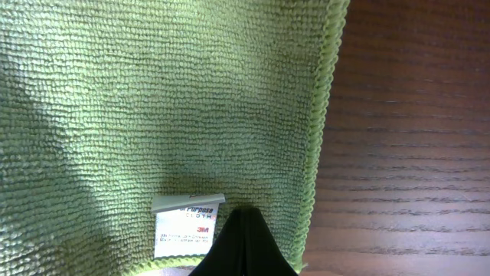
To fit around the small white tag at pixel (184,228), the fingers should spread 2.0 cm.
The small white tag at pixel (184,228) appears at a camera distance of 8.9 cm.
